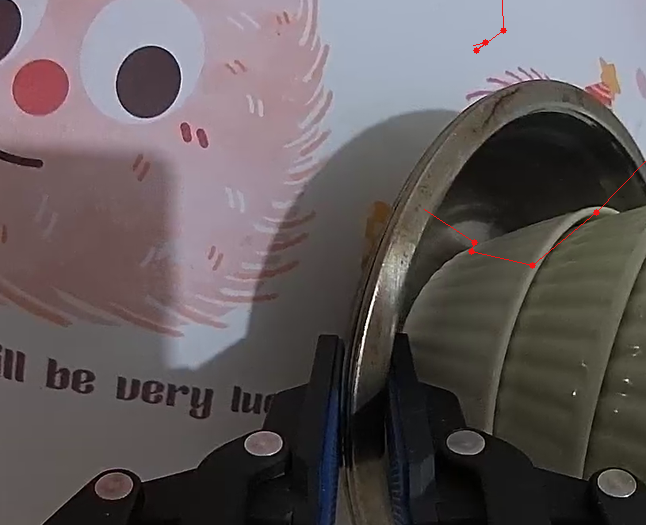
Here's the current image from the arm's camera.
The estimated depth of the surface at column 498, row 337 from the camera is 104 mm.
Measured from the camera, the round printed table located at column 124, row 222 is 113 mm away.
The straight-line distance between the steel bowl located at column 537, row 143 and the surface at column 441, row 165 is 67 mm.
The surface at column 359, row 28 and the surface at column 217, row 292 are 98 mm apart.
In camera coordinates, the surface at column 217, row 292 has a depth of 126 mm.
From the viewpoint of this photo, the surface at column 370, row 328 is 98 mm away.
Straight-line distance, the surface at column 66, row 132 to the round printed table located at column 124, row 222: 27 mm.
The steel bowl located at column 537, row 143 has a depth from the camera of 147 mm.
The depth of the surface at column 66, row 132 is 105 mm.
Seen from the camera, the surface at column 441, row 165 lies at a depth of 102 mm.
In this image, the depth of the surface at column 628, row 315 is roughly 80 mm.
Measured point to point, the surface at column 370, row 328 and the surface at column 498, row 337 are 31 mm apart.
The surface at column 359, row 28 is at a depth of 150 mm.
